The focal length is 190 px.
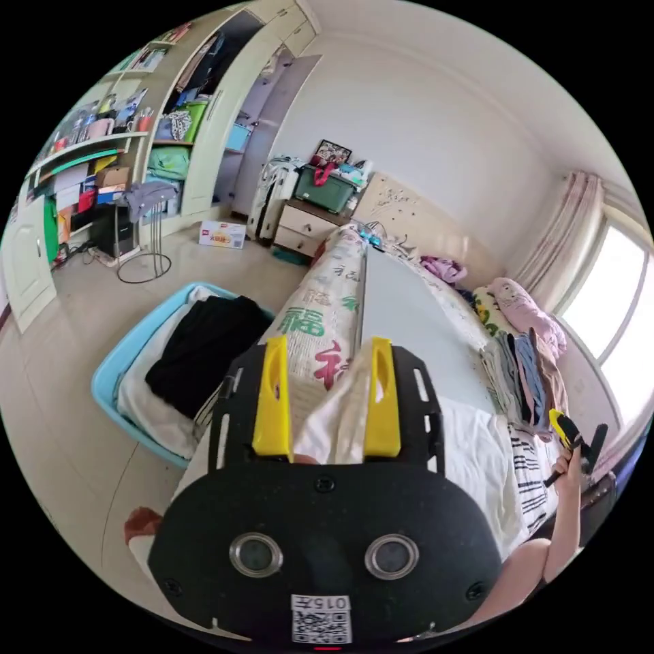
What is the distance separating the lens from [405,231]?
5.938 ft

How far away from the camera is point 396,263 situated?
1.257m

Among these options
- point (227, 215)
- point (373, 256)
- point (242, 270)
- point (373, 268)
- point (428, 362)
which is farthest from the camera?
point (227, 215)

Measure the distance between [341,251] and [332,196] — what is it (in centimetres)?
103.4

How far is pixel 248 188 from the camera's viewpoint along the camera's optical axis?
1.805 metres

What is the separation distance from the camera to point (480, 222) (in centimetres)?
162.6

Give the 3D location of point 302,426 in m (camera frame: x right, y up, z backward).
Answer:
(-0.035, -0.117, -0.226)

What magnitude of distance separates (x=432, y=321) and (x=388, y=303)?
0.213 meters

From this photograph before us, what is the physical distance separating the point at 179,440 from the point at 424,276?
5.570ft

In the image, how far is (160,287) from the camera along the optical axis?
0.889 metres

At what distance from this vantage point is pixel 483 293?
150.2cm

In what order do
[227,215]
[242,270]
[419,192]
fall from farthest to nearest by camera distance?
[227,215]
[419,192]
[242,270]

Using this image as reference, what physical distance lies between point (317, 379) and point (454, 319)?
38.57 inches

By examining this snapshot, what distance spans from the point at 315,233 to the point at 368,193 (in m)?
0.812

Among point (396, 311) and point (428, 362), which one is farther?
point (396, 311)

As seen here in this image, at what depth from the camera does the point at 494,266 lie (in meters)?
1.861

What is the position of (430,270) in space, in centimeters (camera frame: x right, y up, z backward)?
(102.8, 65.2, -174.9)

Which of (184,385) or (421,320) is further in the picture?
(421,320)

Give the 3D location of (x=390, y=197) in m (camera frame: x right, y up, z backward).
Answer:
(0.633, 1.439, -1.663)

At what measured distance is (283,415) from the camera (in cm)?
7.2

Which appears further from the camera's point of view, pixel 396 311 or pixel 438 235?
pixel 438 235

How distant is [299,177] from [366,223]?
2.597ft

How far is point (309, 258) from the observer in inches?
66.60
